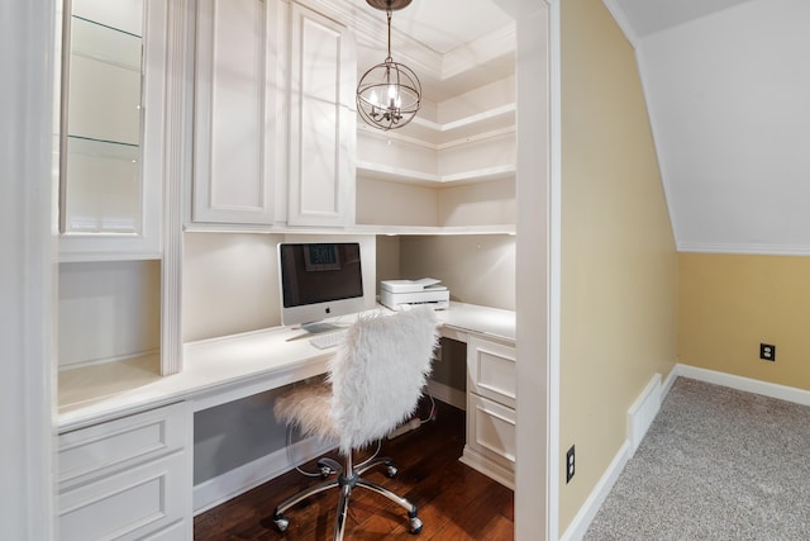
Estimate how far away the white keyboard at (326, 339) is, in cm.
184.6
